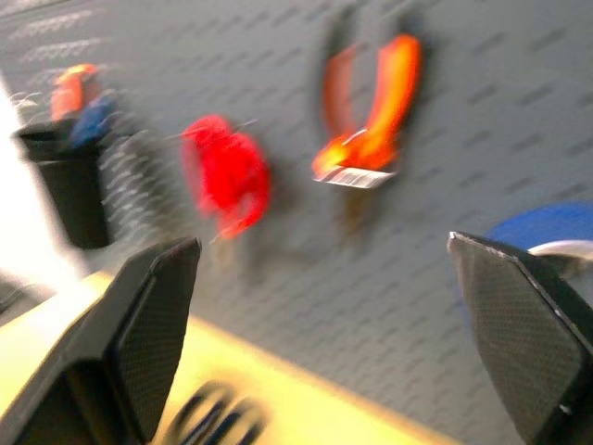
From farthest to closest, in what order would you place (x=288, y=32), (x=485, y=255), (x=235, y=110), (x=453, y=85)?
(x=235, y=110) → (x=288, y=32) → (x=453, y=85) → (x=485, y=255)

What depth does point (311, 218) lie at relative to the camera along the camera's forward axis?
30.7cm

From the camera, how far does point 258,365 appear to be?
40.7 cm

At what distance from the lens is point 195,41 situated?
28.9 cm

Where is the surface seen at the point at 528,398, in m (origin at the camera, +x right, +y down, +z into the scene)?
(0.046, 0.034, 0.070)

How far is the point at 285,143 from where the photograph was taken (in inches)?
11.04

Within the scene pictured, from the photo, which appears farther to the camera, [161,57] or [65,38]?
[65,38]

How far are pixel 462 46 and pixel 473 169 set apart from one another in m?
0.070

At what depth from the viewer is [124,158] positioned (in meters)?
0.412

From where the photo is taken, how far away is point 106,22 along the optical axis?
336mm

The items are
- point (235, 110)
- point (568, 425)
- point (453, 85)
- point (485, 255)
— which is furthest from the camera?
point (235, 110)

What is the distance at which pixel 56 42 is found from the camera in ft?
1.270

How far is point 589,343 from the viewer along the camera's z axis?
0.190 feet

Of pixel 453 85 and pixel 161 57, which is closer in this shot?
pixel 453 85

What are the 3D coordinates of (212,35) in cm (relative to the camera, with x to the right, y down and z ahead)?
(-6.1, -14.3, 27.8)

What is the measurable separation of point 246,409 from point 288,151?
27.2 centimetres

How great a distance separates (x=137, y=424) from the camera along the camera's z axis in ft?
0.216

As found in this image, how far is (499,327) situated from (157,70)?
0.338m

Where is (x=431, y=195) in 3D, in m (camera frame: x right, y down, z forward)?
(0.092, -0.018, 0.241)

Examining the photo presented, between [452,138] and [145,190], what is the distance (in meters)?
0.336

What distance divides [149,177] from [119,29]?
14.8cm

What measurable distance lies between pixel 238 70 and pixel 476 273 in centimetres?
24.4
